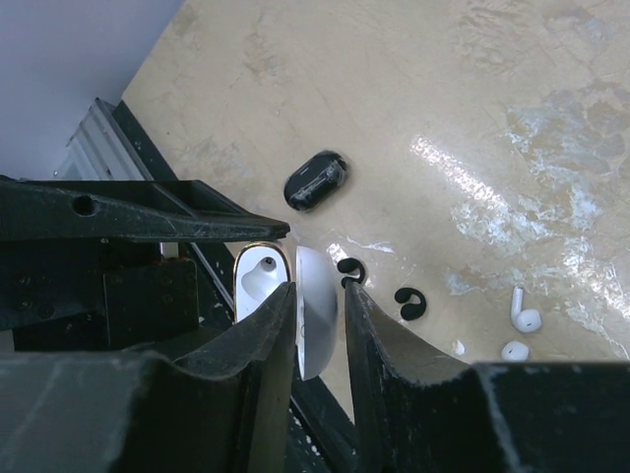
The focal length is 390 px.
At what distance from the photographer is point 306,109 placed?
15.81 inches

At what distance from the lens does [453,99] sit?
0.33m

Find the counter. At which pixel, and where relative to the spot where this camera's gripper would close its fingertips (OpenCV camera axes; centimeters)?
(443, 99), offset (10.5, -14.1, 18.0)

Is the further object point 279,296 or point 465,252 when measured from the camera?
point 465,252

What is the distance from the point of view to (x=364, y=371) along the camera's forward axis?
0.270 feet

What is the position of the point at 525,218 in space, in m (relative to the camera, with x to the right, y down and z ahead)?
(0.148, -0.018, 0.282)

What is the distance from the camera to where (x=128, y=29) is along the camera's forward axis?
56.2 centimetres

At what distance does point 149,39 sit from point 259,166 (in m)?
0.34

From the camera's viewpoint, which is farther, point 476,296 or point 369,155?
point 369,155

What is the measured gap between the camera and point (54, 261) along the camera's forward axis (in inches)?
6.62

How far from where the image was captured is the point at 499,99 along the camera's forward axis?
12.05 inches

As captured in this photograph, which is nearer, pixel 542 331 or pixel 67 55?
pixel 542 331

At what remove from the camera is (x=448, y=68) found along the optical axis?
33.2 centimetres

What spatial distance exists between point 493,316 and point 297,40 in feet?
1.14

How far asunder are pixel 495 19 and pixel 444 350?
274 mm

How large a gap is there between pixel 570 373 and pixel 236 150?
44.1 centimetres

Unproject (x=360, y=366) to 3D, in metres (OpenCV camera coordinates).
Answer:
(0.009, 0.028, 0.089)

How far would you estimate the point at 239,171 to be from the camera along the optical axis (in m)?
0.43
